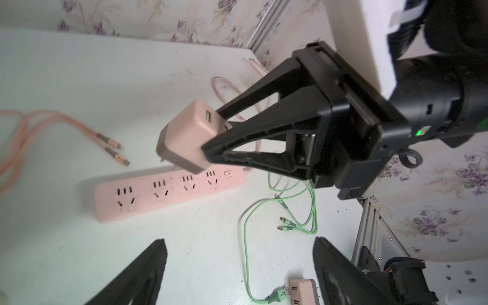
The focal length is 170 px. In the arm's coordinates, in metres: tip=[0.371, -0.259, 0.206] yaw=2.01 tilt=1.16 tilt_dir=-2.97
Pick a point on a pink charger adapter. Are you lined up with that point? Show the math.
Pink charger adapter: at (199, 123)
Going straight down, the gripper lands at: (166, 267)
Error right in the image ~ -0.037 m (measured parallel to the ground, though from here the point appears right of the landing spot)
Error up in the image ~ 0.066 m
Image right, in the arm's axes = (cos(yaw), sin(yaw)) = (cos(2.01), sin(2.01)) = (-0.425, 0.905)
Image up, in the arm's axes = (-sin(yaw), cos(yaw)) = (-0.905, -0.425)
Move = error right * image right + error up * image up = -0.037 * (-0.425, 0.905) + 0.066 * (-0.905, -0.425) = (-0.044, -0.062) m
Target = tip + move = (0.371, -0.259) + (-0.044, -0.062) = (0.327, -0.321) m
Distance to move = sqrt((-0.044)**2 + (-0.062)**2) = 0.076 m
Lined up (within 0.02 m)? 0.076 >= 0.02, so no
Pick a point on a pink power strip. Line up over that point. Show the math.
Pink power strip: at (127, 197)
Going straight down, the gripper lands at: (166, 267)
Error right in the image ~ -0.071 m
Error up in the image ~ 0.070 m
Image right, in the arm's axes = (cos(yaw), sin(yaw)) = (cos(2.01), sin(2.01)) = (-0.425, 0.905)
Image up, in the arm's axes = (-sin(yaw), cos(yaw)) = (-0.905, -0.425)
Move = error right * image right + error up * image up = -0.071 * (-0.425, 0.905) + 0.070 * (-0.905, -0.425) = (-0.033, -0.094) m
Target = tip + move = (0.371, -0.259) + (-0.033, -0.094) = (0.338, -0.353) m
Distance to move = sqrt((-0.033)**2 + (-0.094)**2) = 0.100 m
Lined up before the move (within 0.02 m)? 0.100 >= 0.02, so no
